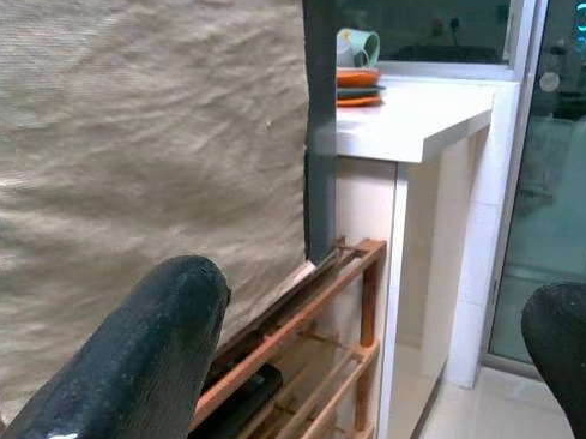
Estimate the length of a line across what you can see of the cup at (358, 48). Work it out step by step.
True span ~ 6.8 cm
Endpoints: (358, 30), (358, 66)
Span in the image = 66 - 30 = 36 px
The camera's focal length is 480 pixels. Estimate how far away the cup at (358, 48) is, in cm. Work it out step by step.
Distance = focal length * true span / span in the image = 480 * 6.8 / 36 = 90.7 cm
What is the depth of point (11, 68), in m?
0.234
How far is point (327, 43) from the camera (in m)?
0.496
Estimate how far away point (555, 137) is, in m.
1.117
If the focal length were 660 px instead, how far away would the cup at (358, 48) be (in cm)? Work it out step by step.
Distance = focal length * true span / span in the image = 660 * 6.8 / 36 = 124.7 cm
